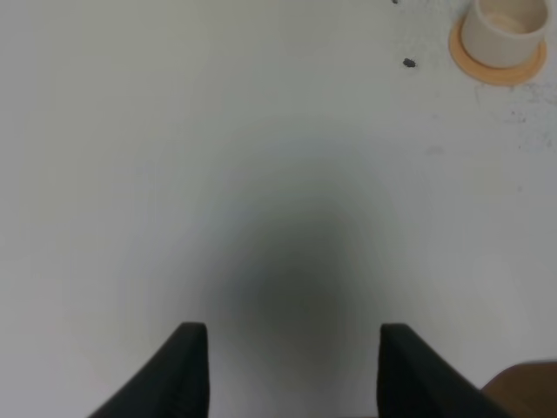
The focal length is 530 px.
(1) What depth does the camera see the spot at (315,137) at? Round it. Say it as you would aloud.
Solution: thirty-four centimetres
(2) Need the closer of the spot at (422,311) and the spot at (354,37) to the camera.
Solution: the spot at (422,311)
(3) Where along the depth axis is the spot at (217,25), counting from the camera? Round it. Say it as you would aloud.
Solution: thirty-eight centimetres
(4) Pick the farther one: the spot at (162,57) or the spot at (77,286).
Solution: the spot at (162,57)
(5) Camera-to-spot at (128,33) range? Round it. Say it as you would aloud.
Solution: thirty-eight centimetres
